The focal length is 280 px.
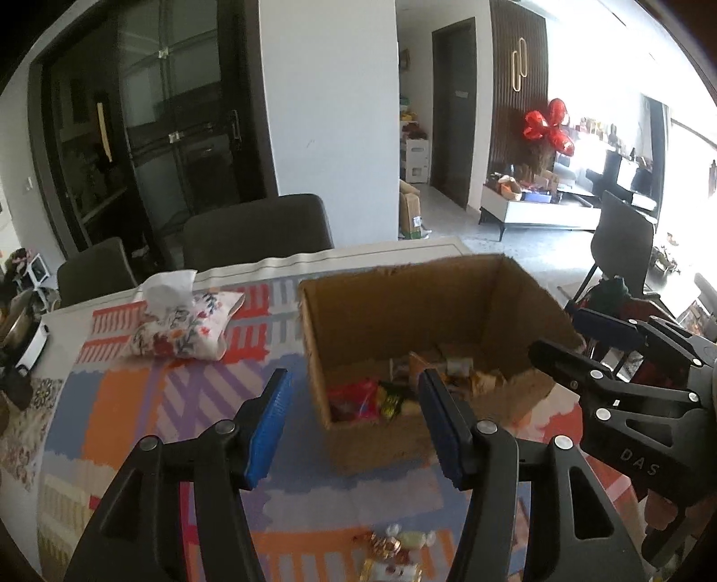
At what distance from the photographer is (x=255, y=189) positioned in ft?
4.07

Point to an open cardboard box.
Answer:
(381, 309)

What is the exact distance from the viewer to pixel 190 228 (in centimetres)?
56.8

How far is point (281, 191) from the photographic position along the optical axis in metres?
1.21

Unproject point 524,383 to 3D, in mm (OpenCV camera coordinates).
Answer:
(127, 59, 172)

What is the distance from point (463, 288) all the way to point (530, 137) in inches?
96.86

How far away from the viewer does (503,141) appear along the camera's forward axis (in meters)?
1.85

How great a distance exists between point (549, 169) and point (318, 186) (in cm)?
224.2

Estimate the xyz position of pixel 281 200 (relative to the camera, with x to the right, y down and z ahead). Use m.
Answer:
(-0.173, -0.243, 0.598)

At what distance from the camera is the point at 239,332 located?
0.42 meters

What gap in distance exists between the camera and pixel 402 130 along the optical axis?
3.11m

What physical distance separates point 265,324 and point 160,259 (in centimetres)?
142.5

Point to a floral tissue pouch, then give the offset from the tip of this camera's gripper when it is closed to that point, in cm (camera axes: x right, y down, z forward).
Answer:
(184, 323), offset (-25.4, -0.7, 22.3)

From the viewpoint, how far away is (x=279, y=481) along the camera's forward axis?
24.5 centimetres

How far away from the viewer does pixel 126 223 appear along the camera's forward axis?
1.72 m

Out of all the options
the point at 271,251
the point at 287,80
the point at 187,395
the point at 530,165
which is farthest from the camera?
the point at 530,165

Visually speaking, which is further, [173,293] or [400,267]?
[173,293]

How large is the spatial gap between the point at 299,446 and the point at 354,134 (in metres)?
1.25

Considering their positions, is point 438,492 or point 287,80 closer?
point 438,492
